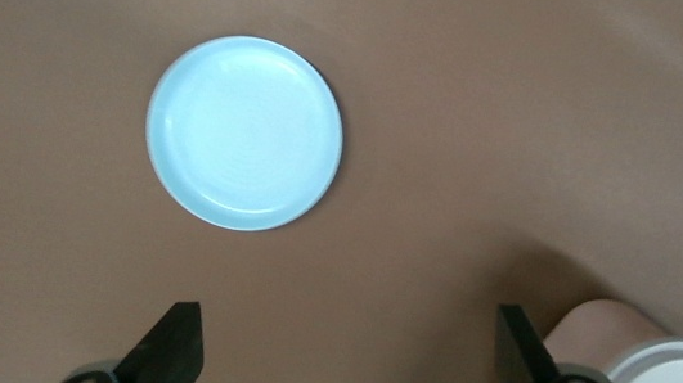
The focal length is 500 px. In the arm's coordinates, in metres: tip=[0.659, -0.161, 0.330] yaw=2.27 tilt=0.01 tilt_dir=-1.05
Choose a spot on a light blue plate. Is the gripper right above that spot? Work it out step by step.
Light blue plate: pixel (242, 117)
Spot straight below the gripper: (372, 176)
Error right in the image ≈ -0.124 m
Error up in the image ≈ 0.062 m
Image right, in the arm's axes = (cos(yaw), sin(yaw)) = (cos(2.27), sin(2.27)) = (-0.644, 0.765)
Image up, in the arm's axes = (-sin(yaw), cos(yaw)) = (-0.765, -0.644)
Move = error right × image right + error up × image up = -0.124 × (-0.644, 0.765) + 0.062 × (-0.765, -0.644) = (0.032, -0.135) m
Goal = tip + move = (0.659, -0.161) + (0.032, -0.135) = (0.691, -0.296) m
Distance to move = √(0.032² + (-0.135)²) = 0.139 m
Lined up (within 0.02 m)? 0.139 ≥ 0.02, so no
